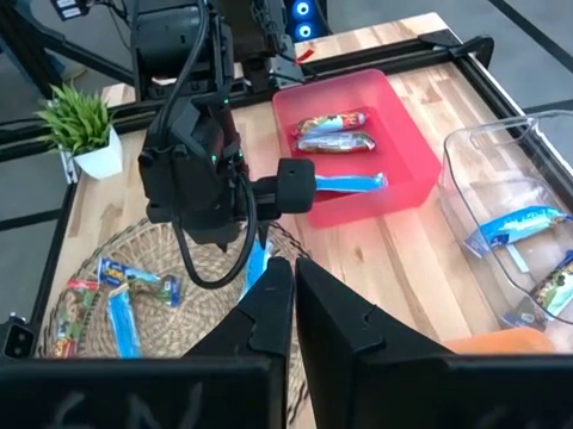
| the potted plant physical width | 4.0 in |
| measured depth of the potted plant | 23.6 in |
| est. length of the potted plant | 6.2 in |
